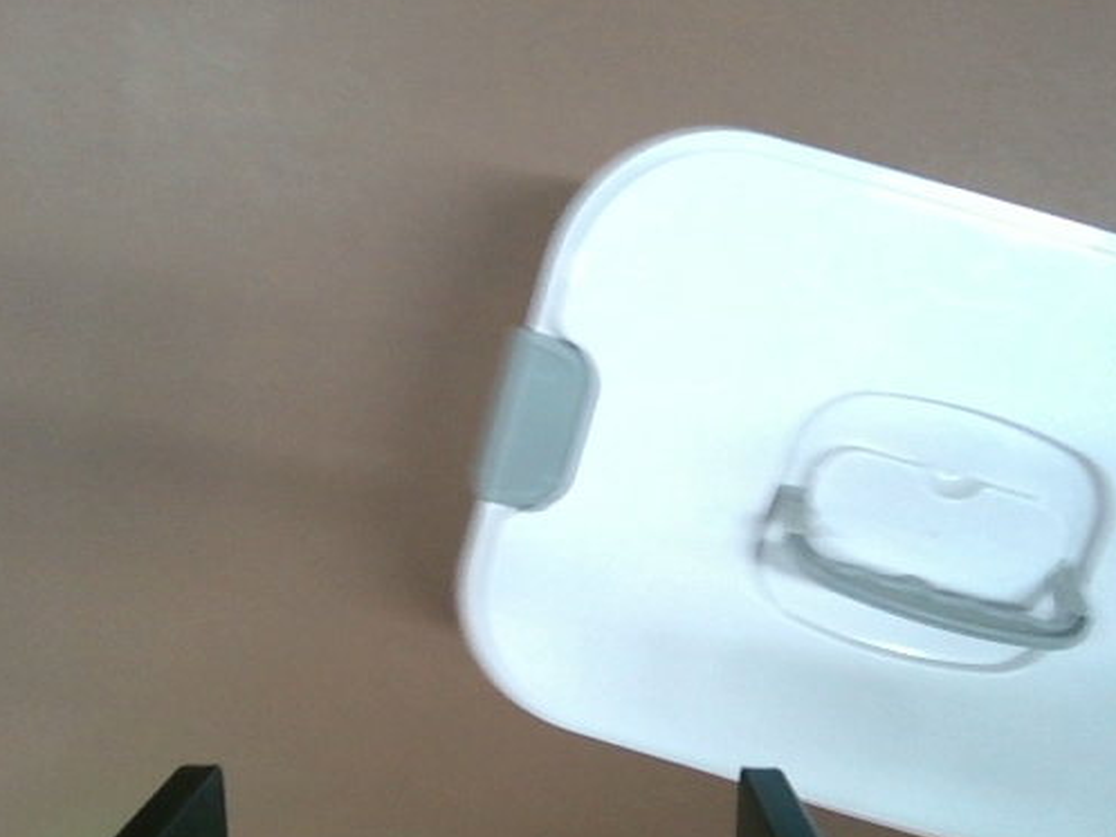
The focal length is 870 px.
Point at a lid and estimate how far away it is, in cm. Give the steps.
Pixel: (867, 452)
Edge pixels: (814, 799), (987, 197)
Size in the image = √((987 − 814)² + (799 − 197)²) = 626 px
Real size ≈ 25.0 cm
Depth = focal length × real size ÷ size in the image = 870 × 25.0 ÷ 626 = 34.7 cm
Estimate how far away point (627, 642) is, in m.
0.356
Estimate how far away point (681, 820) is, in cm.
53.3
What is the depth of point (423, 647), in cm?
51.8
